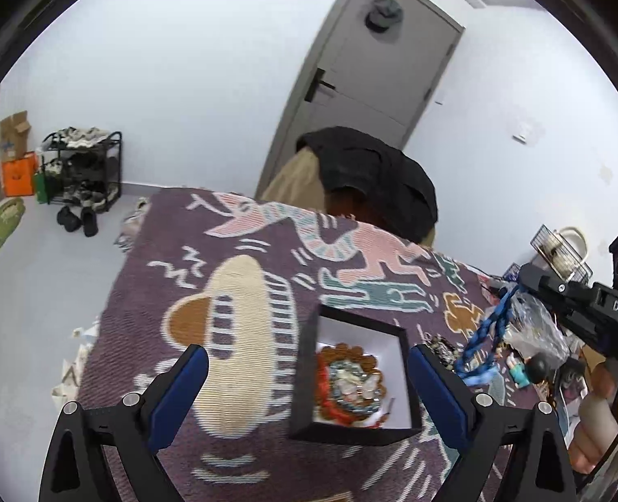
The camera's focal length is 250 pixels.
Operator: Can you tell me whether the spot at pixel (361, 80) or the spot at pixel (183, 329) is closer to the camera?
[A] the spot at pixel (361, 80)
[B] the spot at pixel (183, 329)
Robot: B
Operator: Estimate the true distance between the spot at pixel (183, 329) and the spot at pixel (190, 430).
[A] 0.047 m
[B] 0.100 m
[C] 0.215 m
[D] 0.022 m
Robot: B
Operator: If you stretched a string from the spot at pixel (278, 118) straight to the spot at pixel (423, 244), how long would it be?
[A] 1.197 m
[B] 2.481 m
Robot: A
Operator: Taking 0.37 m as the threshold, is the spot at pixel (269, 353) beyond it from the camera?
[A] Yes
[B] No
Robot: B
